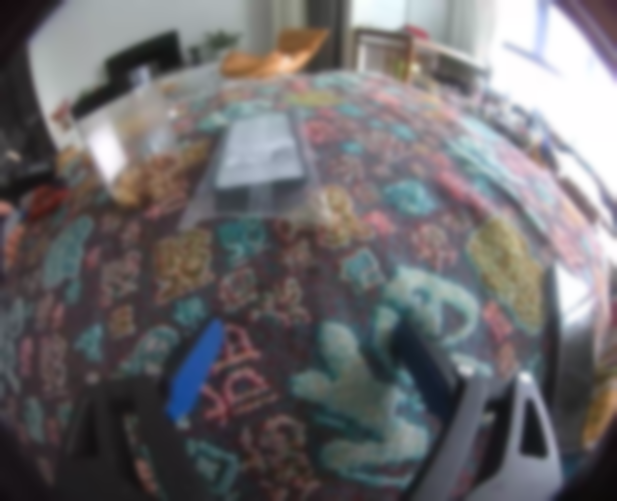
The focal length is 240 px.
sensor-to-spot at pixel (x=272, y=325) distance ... 11.8 centimeters
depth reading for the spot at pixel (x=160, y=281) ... 13.4 centimeters
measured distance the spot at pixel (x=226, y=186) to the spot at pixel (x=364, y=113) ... 23.9 centimeters
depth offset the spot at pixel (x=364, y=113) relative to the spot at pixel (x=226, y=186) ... 11.8 centimeters
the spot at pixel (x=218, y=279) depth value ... 13.5 centimeters
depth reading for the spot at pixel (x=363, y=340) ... 11.0 centimeters
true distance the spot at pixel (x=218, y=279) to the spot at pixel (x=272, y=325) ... 4.4 centimeters
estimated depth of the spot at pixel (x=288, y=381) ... 10.1 centimeters
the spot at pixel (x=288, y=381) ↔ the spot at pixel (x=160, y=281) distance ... 10.1 centimeters
